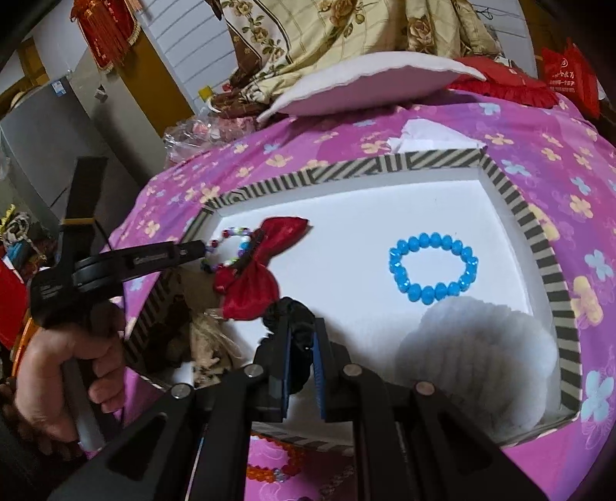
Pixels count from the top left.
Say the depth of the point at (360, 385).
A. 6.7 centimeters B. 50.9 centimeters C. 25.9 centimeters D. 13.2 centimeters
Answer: A.
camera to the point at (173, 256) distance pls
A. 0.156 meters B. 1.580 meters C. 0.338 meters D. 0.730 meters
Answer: A.
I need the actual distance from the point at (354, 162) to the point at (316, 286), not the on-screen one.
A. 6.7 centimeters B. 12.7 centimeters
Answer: B.
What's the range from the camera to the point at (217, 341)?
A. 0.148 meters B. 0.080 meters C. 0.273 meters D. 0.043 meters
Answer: A.
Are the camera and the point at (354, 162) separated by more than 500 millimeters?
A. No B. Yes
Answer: A.
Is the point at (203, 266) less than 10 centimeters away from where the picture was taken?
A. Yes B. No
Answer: B.
